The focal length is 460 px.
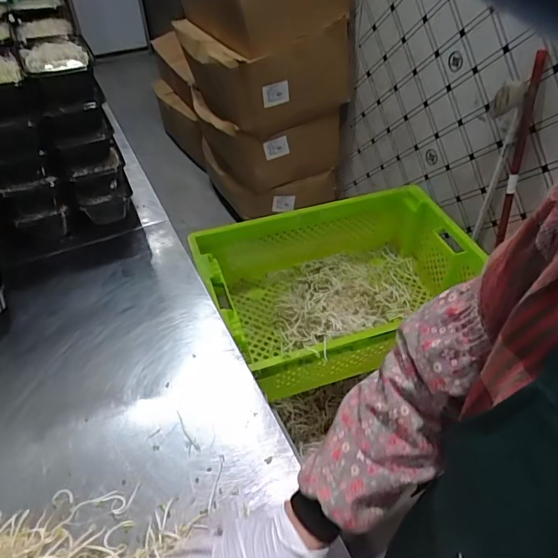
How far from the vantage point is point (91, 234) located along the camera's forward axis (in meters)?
0.961

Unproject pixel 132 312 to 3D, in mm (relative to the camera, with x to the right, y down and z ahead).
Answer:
(-261, 59, 814)

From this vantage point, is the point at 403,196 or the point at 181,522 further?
the point at 403,196

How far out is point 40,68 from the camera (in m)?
0.774

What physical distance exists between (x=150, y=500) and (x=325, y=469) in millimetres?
277

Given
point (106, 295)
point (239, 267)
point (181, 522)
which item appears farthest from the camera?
point (239, 267)

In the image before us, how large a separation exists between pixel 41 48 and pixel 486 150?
125.9cm

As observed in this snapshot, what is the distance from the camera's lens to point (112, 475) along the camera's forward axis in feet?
1.986

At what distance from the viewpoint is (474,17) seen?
4.511ft

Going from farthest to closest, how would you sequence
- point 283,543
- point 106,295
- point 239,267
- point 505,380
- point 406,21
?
point 406,21, point 239,267, point 106,295, point 283,543, point 505,380

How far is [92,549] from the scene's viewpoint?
540 millimetres

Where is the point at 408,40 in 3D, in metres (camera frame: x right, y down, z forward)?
(0.448, -0.826, 1.586)

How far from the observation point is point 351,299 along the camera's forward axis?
1.124m

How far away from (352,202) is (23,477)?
2.932 ft

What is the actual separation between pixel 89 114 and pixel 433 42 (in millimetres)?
1201

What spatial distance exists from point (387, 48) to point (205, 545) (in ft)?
5.711

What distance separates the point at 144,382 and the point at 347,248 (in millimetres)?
726

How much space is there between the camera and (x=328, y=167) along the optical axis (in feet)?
6.998

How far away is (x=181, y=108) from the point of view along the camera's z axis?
7.818ft

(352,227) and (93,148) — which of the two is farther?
(352,227)

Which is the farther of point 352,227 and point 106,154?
point 352,227

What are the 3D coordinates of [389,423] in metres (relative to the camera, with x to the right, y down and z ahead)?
(0.104, 0.137, 0.435)

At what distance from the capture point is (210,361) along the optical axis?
29.19 inches
